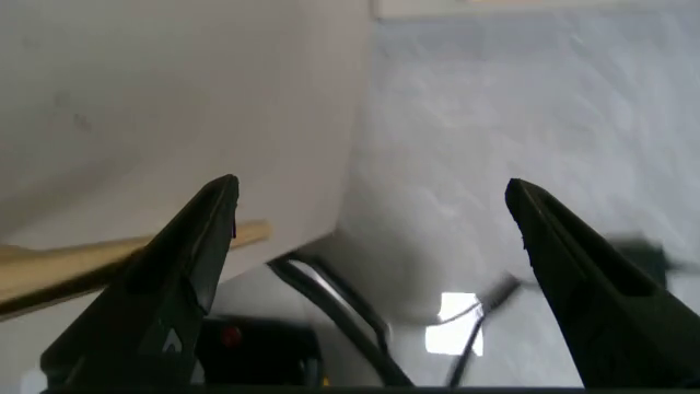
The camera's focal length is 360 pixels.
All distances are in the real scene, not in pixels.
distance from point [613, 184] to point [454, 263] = 337 millimeters
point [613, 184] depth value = 690 millimeters
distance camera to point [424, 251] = 733 millimeters
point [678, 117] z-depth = 678 millimeters
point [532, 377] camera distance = 700 millimeters
